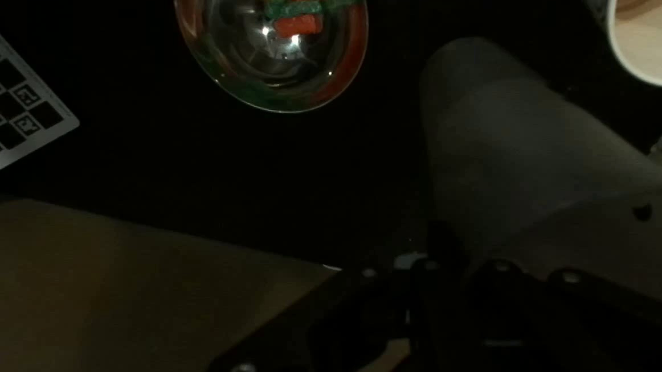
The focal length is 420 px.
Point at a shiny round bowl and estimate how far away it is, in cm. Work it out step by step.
Location: (279, 94)
Edges: (193, 56), (364, 56)
Apparent size = 364 − 193 = 171 px
Real size ≈ 11.5 cm
Distance from the camera = focal length × real size / apparent size = 420 × 11.5 / 171 = 28.2 cm
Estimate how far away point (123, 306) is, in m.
0.382
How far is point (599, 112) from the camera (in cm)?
33.6
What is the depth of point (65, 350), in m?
0.341
